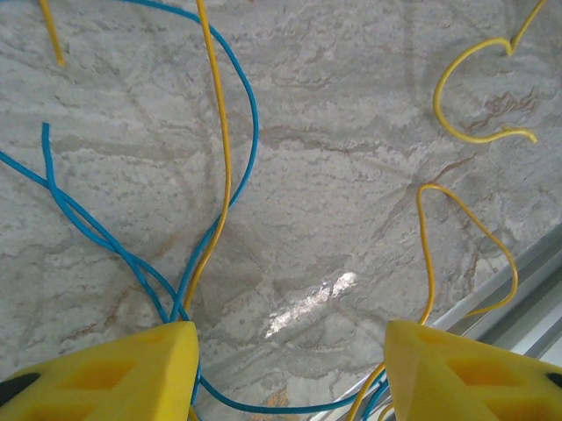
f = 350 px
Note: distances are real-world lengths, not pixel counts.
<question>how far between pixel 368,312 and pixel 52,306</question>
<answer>Approx. 0.120 metres</answer>
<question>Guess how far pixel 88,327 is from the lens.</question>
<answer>Approx. 0.109 metres</answer>
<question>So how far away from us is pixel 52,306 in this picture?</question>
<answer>Approx. 0.105 metres</answer>
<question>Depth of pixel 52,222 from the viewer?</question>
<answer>Approx. 0.107 metres</answer>
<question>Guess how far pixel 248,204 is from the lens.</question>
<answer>Approx. 0.134 metres</answer>
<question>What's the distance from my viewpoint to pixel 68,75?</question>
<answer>Approx. 0.112 metres</answer>
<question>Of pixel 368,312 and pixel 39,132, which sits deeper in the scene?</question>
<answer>Pixel 368,312</answer>
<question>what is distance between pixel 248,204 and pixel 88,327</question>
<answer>Approx. 0.068 metres</answer>
